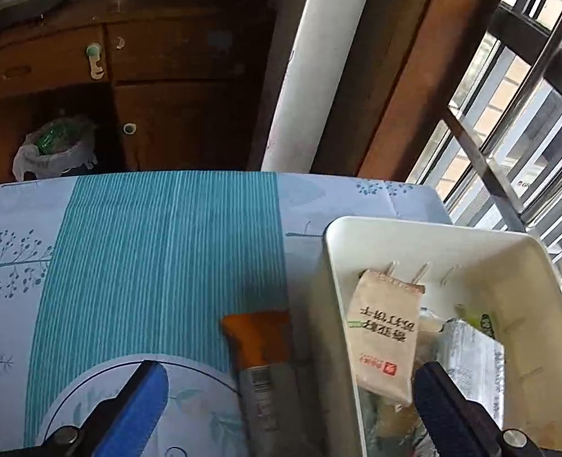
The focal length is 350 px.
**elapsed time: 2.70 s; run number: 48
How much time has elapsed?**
The elapsed time is 2.70 s.

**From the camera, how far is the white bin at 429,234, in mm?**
268 mm

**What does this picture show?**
It shows a gripper over a patterned tabletop with a pale container of packaged goods and an orange-topped item next to it.

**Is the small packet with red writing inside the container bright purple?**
No, it's beige.

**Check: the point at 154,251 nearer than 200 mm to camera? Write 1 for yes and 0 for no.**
0

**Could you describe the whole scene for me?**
A table surface with a teal striped band and pale leafy patterns holds an off-white container of packaged items, with an orange-topped item lying beside it. Dark wooden furniture with drawers stands behind, and metal bars run along the right side. Two dark gripper tips reach in from the bottom edge.

